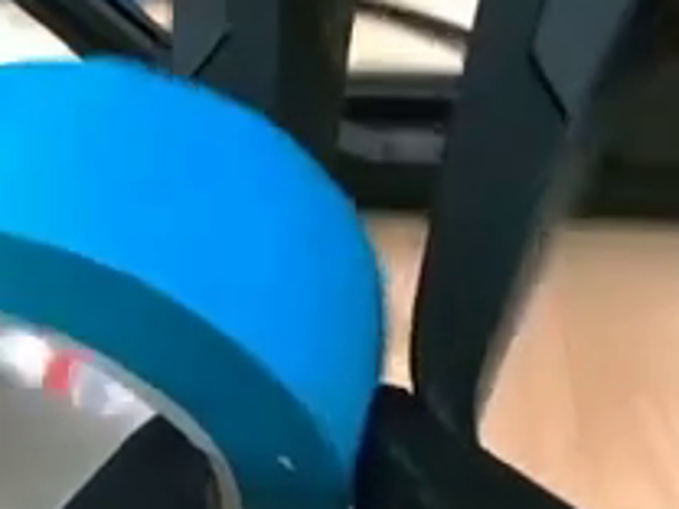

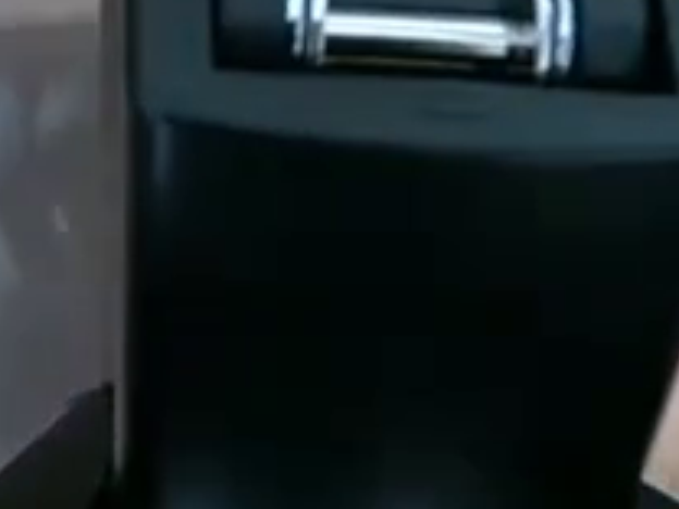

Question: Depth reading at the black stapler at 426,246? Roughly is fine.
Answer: 6 centimetres from the camera.

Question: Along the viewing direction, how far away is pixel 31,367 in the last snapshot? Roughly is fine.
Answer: That's 25 centimetres.

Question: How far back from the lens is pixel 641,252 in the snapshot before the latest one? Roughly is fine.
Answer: It's 38 centimetres away.

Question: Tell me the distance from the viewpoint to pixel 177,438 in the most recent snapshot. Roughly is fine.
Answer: Pixel 177,438 in the most recent snapshot sits about 6 centimetres away.

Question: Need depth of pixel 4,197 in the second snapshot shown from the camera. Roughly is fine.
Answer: It's 25 centimetres away.

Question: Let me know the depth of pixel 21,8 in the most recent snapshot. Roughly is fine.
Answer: Depth: 19 centimetres.

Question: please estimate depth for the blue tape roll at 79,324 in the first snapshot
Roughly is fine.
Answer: About 8 centimetres.

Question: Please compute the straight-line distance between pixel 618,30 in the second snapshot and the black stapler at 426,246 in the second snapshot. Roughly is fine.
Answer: Close to 2 centimetres.

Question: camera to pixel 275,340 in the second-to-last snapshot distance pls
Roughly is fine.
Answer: Approximately 9 centimetres.

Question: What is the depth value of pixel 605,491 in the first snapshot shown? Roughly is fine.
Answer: It's about 30 centimetres away.

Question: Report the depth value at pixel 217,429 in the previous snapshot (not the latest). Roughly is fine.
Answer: Maybe 9 centimetres.

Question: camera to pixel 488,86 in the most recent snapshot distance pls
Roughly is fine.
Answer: 6 centimetres.

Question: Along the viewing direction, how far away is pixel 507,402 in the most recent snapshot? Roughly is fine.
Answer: 6 centimetres.

